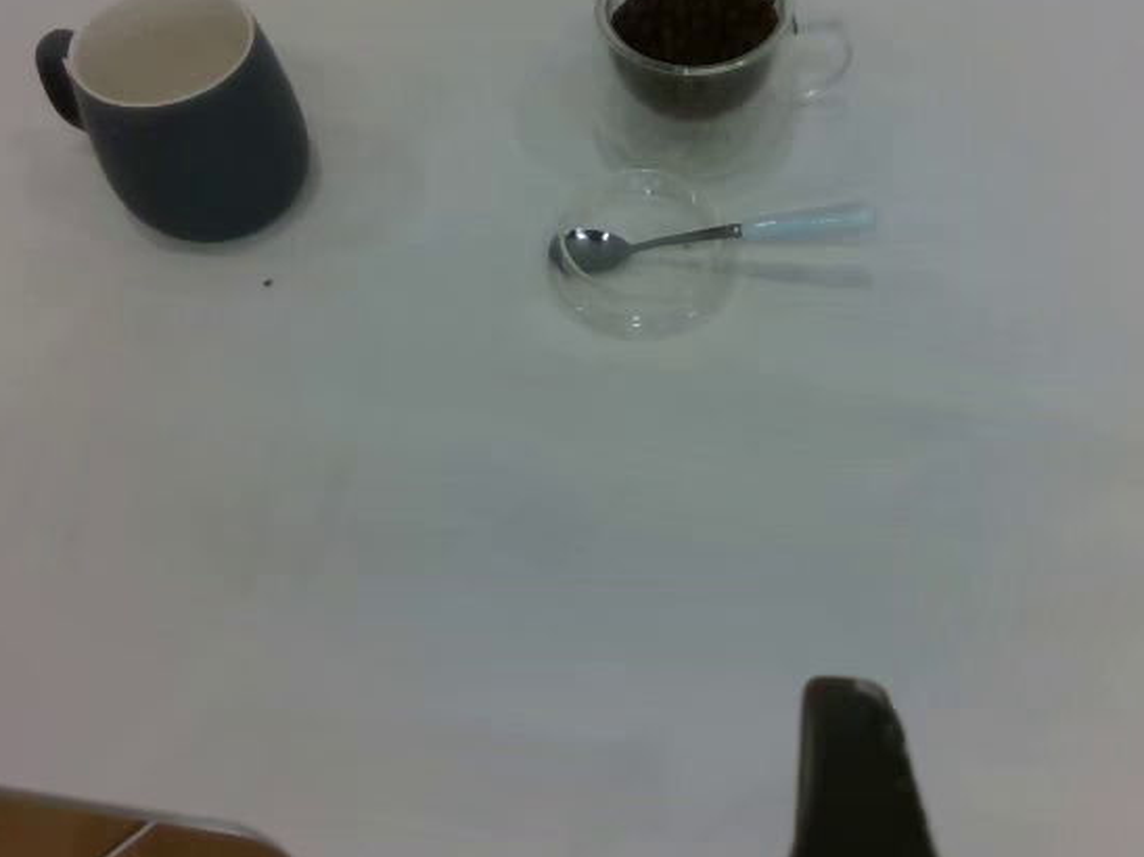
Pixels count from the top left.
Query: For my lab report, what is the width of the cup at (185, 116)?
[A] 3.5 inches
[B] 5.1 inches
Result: [A]
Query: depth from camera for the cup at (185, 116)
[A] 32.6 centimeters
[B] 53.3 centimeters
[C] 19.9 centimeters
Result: [B]
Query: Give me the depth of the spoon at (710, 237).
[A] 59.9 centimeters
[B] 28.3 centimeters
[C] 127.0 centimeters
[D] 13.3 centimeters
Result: [A]
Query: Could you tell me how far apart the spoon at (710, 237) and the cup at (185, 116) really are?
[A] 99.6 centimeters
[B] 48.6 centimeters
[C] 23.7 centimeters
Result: [C]
